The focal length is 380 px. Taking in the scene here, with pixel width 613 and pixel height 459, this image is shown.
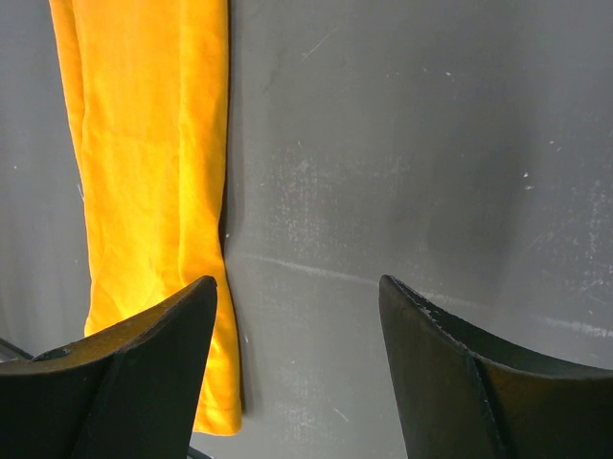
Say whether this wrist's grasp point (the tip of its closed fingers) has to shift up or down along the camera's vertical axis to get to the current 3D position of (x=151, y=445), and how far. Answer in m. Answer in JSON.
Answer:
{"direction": "down", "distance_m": 0.028}

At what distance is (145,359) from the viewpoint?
0.08m

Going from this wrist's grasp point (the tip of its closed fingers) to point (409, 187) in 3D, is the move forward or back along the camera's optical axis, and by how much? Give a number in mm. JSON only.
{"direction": "forward", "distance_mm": 28}

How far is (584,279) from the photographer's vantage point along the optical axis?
149mm

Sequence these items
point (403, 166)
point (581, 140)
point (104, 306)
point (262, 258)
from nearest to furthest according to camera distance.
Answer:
point (581, 140) → point (403, 166) → point (262, 258) → point (104, 306)

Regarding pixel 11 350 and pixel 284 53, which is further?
pixel 11 350

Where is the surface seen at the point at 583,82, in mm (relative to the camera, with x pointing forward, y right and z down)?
(137, 103, -56)

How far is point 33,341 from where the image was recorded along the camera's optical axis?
17.36 inches

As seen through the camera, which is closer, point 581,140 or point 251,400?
point 581,140

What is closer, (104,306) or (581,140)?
(581,140)

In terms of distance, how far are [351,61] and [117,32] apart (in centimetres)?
16.8

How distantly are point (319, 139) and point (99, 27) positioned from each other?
18.3 centimetres

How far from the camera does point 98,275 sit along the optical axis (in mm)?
301

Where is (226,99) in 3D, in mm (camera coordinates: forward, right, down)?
(217, -46, -77)

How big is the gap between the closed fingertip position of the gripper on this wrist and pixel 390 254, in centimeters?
6.2

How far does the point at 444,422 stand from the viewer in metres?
0.08

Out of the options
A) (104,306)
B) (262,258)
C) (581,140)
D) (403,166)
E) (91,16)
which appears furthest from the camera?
(104,306)

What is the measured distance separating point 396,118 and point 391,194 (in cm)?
3.6

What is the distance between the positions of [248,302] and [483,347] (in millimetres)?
183

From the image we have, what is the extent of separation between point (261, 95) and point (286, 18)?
0.132 feet

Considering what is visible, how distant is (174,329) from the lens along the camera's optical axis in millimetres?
99

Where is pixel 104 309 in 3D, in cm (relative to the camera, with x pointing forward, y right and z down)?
(30.7, -16.6, 6.3)

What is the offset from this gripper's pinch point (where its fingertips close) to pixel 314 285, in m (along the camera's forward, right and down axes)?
(0.067, 0.008, 0.010)

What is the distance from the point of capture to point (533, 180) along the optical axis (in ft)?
0.50

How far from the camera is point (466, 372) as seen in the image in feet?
0.23

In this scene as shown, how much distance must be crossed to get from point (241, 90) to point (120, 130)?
108mm

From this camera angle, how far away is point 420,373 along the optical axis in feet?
0.32
